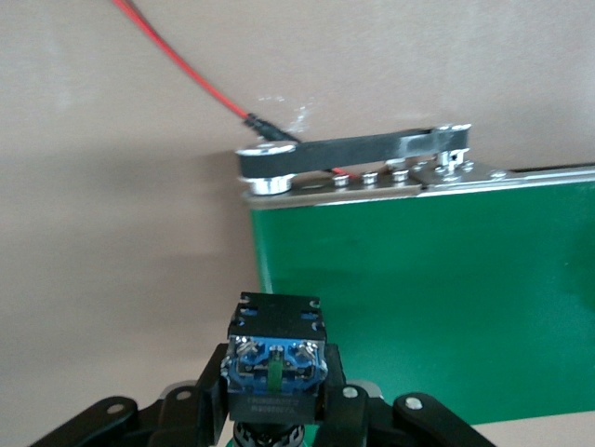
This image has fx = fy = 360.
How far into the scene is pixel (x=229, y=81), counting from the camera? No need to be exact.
About 21 centimetres
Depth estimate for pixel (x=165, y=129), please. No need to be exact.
About 21 centimetres
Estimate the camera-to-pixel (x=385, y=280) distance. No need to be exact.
About 18 centimetres
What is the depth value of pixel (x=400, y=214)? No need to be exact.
About 17 centimetres
